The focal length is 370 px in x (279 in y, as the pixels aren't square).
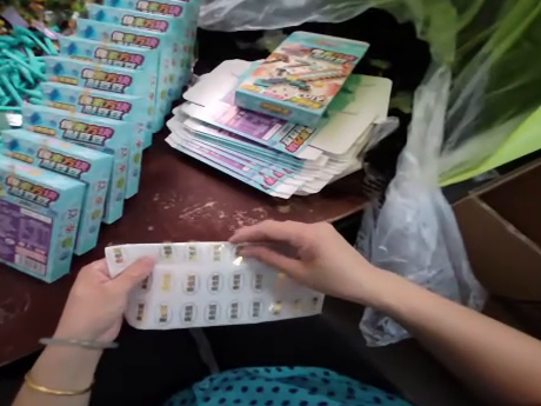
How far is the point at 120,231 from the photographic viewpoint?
19.88 inches

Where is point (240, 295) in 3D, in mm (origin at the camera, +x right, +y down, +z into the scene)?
(-30, 118, 354)

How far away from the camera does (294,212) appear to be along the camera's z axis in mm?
536

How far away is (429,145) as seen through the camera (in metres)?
0.51

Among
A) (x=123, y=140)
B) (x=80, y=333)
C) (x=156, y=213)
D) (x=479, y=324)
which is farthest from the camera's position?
(x=156, y=213)

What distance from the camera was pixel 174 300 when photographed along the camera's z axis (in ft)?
1.08

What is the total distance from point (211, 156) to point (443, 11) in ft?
1.34

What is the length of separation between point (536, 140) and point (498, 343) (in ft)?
0.83

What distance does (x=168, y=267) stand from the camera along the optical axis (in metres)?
0.34

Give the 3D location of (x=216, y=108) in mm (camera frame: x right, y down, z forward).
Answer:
(-85, -189, 561)

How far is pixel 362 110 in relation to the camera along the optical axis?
58.6 centimetres

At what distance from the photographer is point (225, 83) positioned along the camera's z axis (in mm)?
589

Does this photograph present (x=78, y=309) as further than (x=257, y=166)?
No

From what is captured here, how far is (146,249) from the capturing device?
1.088ft

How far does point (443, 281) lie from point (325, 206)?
7.78 inches

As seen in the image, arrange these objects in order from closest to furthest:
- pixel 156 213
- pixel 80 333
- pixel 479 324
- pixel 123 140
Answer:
pixel 80 333 < pixel 479 324 < pixel 123 140 < pixel 156 213

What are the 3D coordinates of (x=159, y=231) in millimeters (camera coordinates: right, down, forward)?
(-160, 54, 506)

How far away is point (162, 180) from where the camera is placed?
54.6cm

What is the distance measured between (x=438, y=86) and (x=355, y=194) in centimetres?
21.5

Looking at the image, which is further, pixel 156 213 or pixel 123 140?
pixel 156 213

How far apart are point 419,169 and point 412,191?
4.0cm

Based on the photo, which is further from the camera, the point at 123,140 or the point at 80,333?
the point at 123,140

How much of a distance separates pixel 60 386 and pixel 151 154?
41.8 cm
